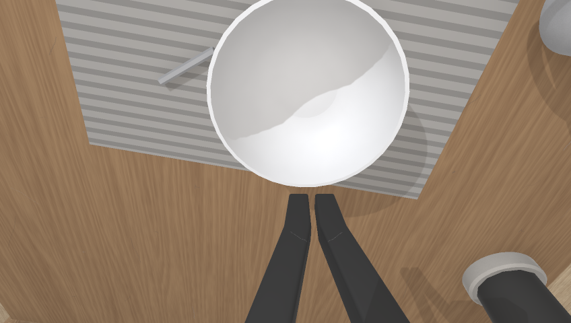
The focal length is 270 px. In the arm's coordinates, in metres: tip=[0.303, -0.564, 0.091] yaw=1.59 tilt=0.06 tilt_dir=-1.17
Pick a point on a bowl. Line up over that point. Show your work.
Bowl: pixel (308, 89)
Spot straight below the gripper: (308, 104)
Error right in the picture ≈ -0.001 m
Error up in the picture ≈ 0.014 m
Picture right, in the arm's axes = (cos(yaw), sin(yaw)) = (cos(1.59), sin(1.59)) = (-0.019, 1.000)
Picture up, in the arm's axes = (-sin(yaw), cos(yaw)) = (-1.000, -0.019)
Move = error right · picture right + error up · picture up = -0.001 · (-0.019, 1.000) + 0.014 · (-1.000, -0.019) = (-0.014, -0.001) m
New position = tip + move = (0.303, -0.564) + (-0.014, -0.001) = (0.289, -0.565) m
Distance to move = √((-0.014)² + (-0.001)²) = 0.014 m
Lined up before the move (within 0.02 m)? 0.014 < 0.02, so yes
